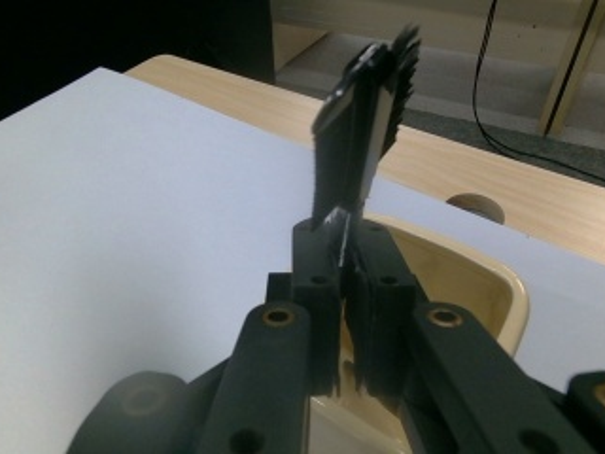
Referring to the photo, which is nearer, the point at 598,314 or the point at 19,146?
the point at 598,314

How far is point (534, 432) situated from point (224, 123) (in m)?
0.435

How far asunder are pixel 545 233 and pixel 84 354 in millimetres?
348

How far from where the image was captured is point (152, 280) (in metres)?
0.310

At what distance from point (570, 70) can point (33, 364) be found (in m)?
1.465

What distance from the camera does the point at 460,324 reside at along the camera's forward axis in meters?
0.070

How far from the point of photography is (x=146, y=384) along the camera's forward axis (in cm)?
5.8

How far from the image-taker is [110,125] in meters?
0.473

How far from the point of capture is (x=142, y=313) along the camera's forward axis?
0.958 feet

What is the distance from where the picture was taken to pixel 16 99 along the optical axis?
82.9 centimetres

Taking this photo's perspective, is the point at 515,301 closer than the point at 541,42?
Yes

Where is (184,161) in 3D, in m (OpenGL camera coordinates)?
(-0.118, 0.065, -0.408)

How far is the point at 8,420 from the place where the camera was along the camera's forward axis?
24.9 centimetres

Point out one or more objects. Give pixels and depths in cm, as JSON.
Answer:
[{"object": "thin black flat utensil", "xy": [363, 122], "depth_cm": 8.3}, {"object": "cup", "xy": [467, 275], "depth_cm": 16.3}]

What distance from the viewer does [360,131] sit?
0.276 ft

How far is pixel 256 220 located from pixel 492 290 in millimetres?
218

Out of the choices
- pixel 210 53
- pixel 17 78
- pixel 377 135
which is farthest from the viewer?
pixel 210 53

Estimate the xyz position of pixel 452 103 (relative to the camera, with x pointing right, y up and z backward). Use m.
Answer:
(0.566, 0.467, -1.544)
